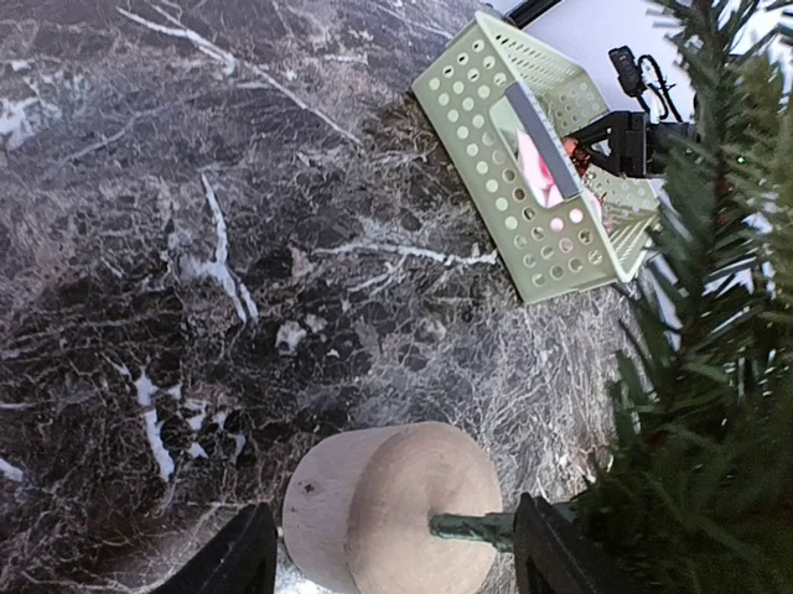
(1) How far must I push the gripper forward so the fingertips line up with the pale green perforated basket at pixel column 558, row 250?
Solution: 7.6 inches
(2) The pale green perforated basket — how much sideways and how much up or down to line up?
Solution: Right 4.3 inches, up 0.4 inches
